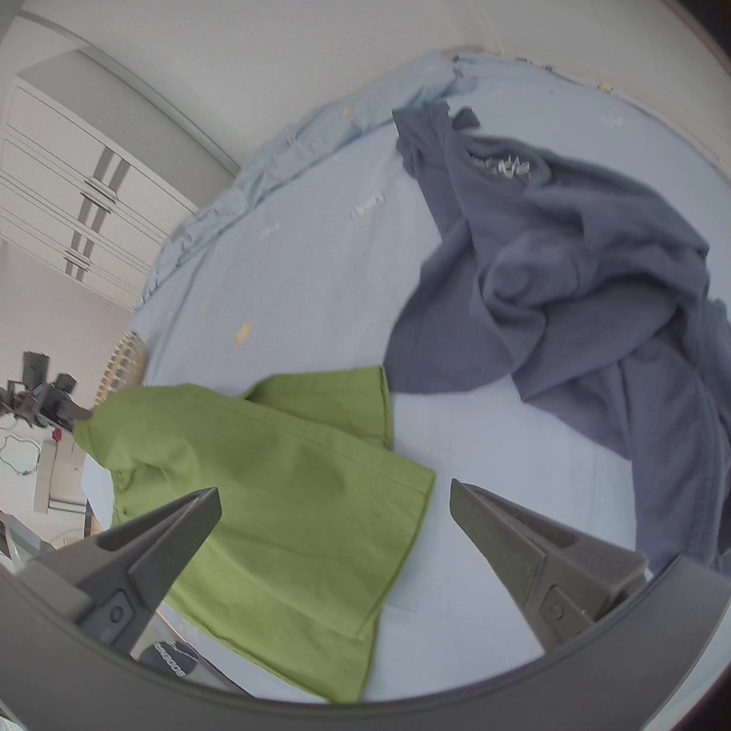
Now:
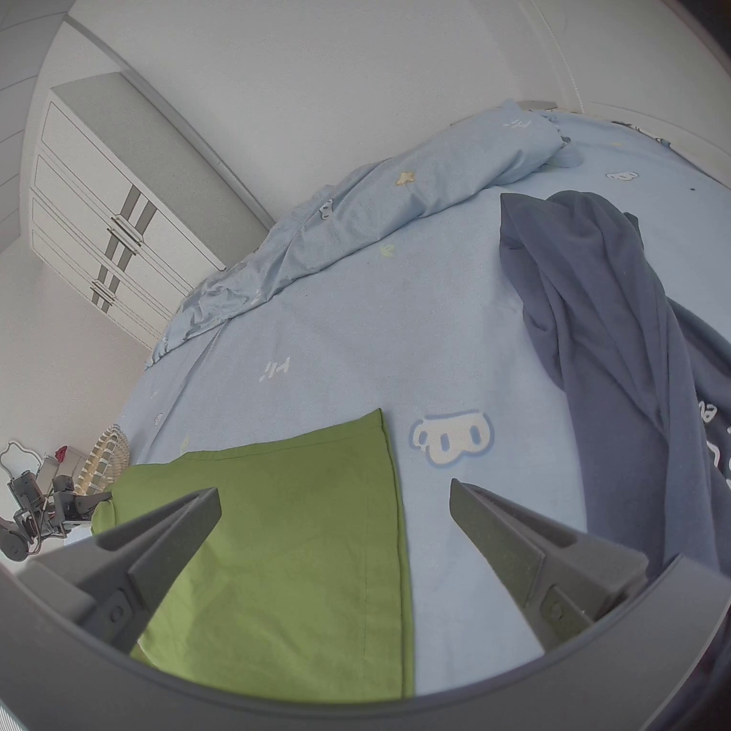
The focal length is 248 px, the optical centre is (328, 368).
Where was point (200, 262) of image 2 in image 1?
[176, 210]
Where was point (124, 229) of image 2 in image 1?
[97, 190]
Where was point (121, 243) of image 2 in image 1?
[94, 204]
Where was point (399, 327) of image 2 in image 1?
[343, 185]
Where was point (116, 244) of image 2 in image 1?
[90, 206]
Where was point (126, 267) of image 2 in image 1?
[100, 228]
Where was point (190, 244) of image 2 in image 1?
[164, 193]
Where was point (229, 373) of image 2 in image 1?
[233, 252]
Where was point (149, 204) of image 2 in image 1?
[123, 161]
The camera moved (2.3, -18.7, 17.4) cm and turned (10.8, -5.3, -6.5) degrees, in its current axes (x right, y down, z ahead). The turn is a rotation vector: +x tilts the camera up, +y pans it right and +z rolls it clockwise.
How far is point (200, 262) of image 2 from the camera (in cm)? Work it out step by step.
In image 1: (176, 210)
Lens distortion: too large to triangulate
Estimated depth ≈ 116.2 cm
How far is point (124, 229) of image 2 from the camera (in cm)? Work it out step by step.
In image 1: (97, 190)
Lens distortion: too large to triangulate
Estimated depth ≈ 101.7 cm
